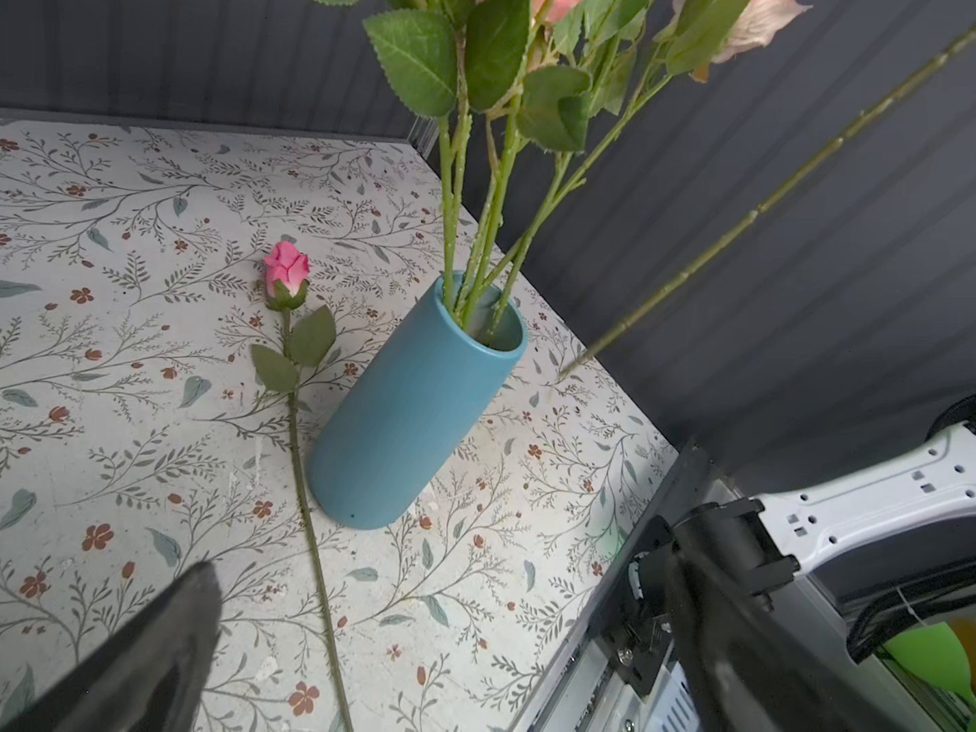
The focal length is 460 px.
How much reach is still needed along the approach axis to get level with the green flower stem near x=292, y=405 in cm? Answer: 28.8
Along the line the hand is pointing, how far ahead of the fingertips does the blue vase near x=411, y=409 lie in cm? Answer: 18.2
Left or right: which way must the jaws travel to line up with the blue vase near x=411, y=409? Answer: left
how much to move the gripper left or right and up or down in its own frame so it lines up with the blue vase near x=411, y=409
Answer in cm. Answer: 1.9 to the left / 9.3 down
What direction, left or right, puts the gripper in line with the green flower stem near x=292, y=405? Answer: left
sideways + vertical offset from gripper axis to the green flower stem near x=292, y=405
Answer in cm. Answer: 13.7 to the left / 16.7 down
